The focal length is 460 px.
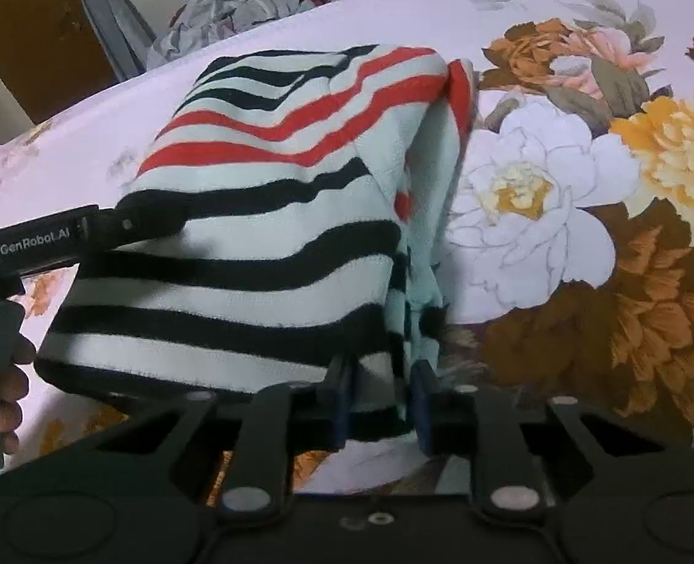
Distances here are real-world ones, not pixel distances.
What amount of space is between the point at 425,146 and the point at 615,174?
0.103 meters

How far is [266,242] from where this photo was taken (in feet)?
0.667

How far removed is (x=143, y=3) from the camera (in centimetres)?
161.2

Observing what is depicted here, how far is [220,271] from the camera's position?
0.201 meters

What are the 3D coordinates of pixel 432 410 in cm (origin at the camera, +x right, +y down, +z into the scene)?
(1.8, 2.9, 9.7)

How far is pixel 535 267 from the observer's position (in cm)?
19.2

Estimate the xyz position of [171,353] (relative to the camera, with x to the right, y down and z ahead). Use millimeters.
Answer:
(-74, 30, 179)

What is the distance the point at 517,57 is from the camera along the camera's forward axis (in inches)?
11.15

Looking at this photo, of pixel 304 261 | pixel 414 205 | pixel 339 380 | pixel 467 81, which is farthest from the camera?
pixel 467 81

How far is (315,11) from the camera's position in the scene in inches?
18.31

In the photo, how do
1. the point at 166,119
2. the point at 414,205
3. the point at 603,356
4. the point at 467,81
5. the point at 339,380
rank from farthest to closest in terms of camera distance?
the point at 166,119 → the point at 467,81 → the point at 414,205 → the point at 603,356 → the point at 339,380

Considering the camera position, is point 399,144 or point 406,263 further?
point 399,144

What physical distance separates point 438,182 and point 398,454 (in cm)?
13.6

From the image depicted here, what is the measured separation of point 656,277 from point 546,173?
0.083 metres

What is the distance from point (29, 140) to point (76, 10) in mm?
1555

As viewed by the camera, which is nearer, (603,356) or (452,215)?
(603,356)

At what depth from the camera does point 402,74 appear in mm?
236

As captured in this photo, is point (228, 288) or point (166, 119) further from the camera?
point (166, 119)

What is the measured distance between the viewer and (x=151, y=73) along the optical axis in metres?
0.551

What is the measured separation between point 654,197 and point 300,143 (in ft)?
0.621

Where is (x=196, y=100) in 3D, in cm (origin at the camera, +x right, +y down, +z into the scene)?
(-11.1, -12.9, 29.7)

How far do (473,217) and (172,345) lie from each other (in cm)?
15.4

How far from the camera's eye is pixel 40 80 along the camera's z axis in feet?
6.117
